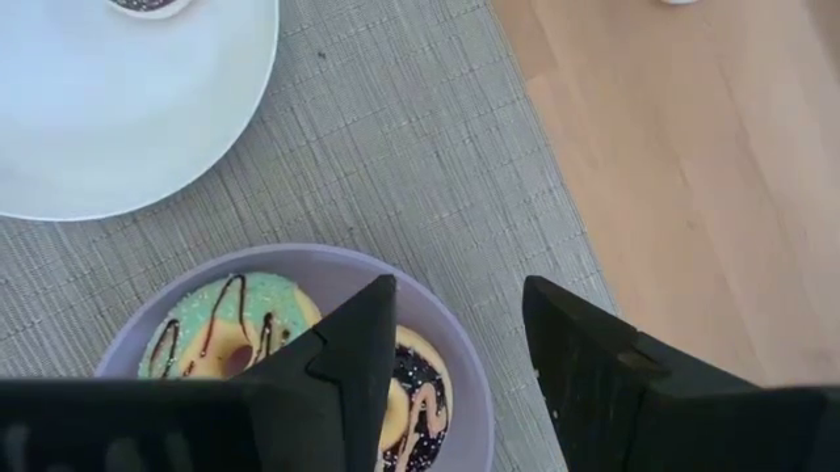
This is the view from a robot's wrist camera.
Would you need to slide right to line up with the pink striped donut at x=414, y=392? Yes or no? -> No.
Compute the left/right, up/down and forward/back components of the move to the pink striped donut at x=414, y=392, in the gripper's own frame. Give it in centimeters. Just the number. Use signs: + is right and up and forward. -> -1.5, -8.4, 6.6
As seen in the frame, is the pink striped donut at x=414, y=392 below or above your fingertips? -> Below.
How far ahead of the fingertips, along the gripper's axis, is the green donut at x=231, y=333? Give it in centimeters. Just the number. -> 5.9
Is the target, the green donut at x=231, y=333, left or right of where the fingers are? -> left
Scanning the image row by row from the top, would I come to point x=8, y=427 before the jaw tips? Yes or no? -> No.
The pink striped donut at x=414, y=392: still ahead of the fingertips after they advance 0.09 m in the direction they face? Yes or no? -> No.
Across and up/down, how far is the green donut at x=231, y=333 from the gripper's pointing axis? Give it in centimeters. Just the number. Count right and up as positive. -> -9.3, -4.7
